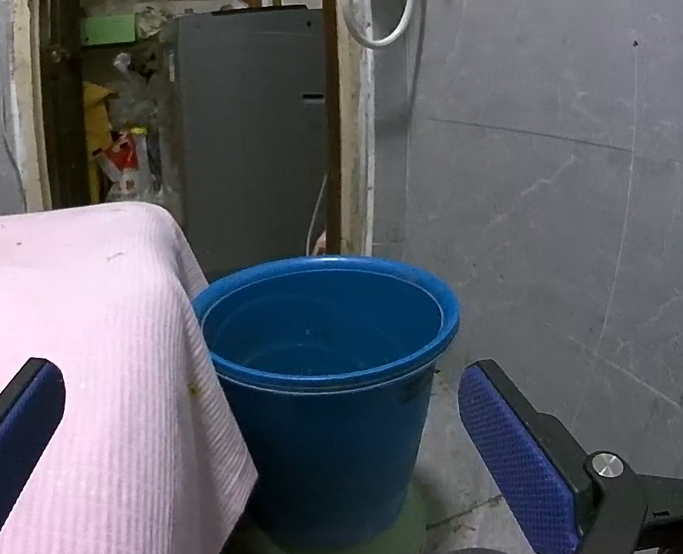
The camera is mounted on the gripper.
Prompt: Ranking the spot at <360, 96> and the spot at <647, 359> by distance from the camera, which comes out farther?
Response: The spot at <360, 96> is the farther one.

Prompt: Tell me which of the spot at <511, 372> and the spot at <288, 535> sits nearer to the lens.
Response: The spot at <288, 535>, by the look of it.

Prompt: What's the extra depth of the spot at <19, 161> beyond the spot at <77, 354>, in centimeters? Round it.
Response: By about 54 cm.

